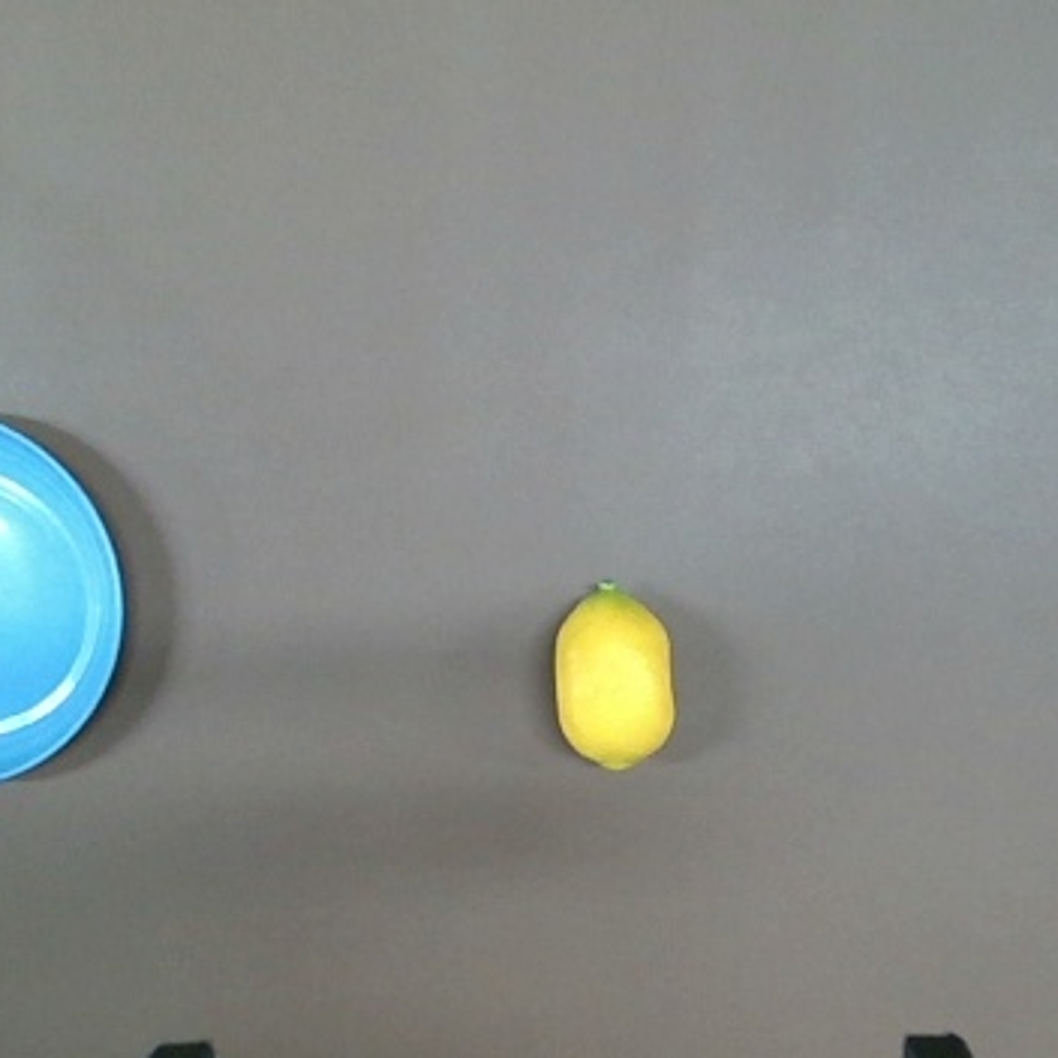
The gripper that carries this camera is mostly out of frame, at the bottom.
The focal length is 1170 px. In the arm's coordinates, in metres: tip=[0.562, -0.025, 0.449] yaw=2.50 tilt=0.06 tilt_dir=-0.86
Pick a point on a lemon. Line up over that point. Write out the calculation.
Lemon: pixel (614, 677)
Going straight down, the gripper lands at: (655, 672)
Gap right in the picture ≈ -0.019 m
Gap up in the picture ≈ -0.002 m
Picture right, in the arm's axes = (cos(yaw), sin(yaw)) = (cos(2.50), sin(2.50)) = (-0.801, 0.598)
Picture up, in the arm's axes = (-sin(yaw), cos(yaw)) = (-0.598, -0.801)
Move = gap right × picture right + gap up × picture up = -0.019 × (-0.801, 0.598) + (-0.002) × (-0.598, -0.801) = (0.016, -0.010) m
Goal = tip + move = (0.562, -0.025) + (0.016, -0.010) = (0.578, -0.035) m
Length of the move = √(0.016² + (-0.010)²) = 0.019 m
Lined up before the move (within 0.02 m)? 0.019 < 0.02, so yes
